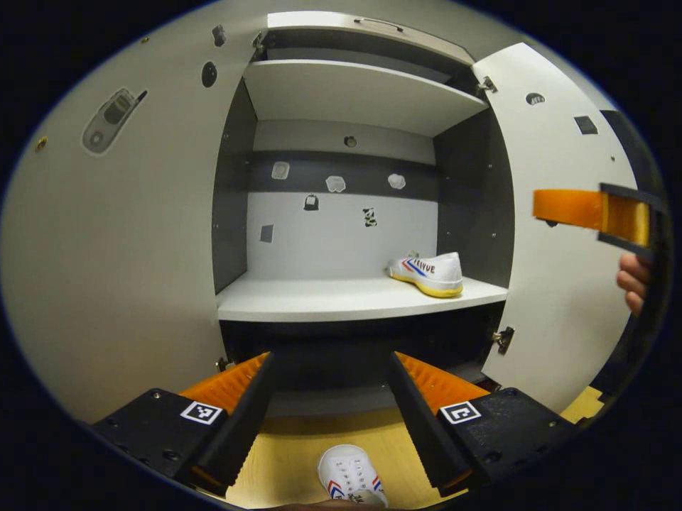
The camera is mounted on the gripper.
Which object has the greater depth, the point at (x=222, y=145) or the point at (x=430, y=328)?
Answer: point at (x=430, y=328)
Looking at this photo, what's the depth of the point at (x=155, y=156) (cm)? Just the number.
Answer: 10.2
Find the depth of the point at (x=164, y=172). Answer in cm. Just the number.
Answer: 11.9
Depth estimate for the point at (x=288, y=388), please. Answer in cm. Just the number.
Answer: 30.6
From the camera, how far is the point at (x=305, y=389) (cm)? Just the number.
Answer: 30.9
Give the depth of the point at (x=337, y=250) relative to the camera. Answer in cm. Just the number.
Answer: 55.4
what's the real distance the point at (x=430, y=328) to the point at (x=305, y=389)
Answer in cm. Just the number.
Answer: 37.6
